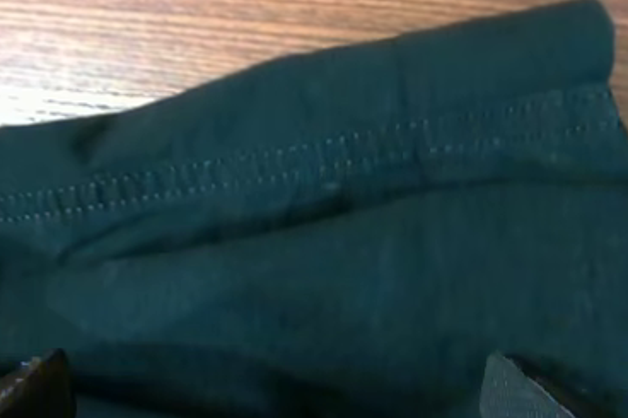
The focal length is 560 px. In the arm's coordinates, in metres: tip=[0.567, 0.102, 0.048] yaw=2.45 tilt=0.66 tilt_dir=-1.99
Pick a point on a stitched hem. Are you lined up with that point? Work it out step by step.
Stitched hem: at (260, 162)
Going straight down, the gripper lands at: (330, 347)
Error right in the image ≈ -0.017 m
Error up in the image ≈ 0.048 m
Image right, in the arm's axes = (cos(yaw), sin(yaw)) = (cos(2.45), sin(2.45)) = (-0.770, 0.638)
Image up, in the arm's axes = (-sin(yaw), cos(yaw)) = (-0.638, -0.770)
Move = error right × image right + error up × image up = -0.017 × (-0.770, 0.638) + 0.048 × (-0.638, -0.770) = (-0.018, -0.048) m
New position = tip + move = (0.567, 0.102) + (-0.018, -0.048) = (0.549, 0.054) m
Distance to move = √((-0.018)² + (-0.048)²) = 0.051 m
Lined up (within 0.02 m)? 0.051 ≥ 0.02, so no
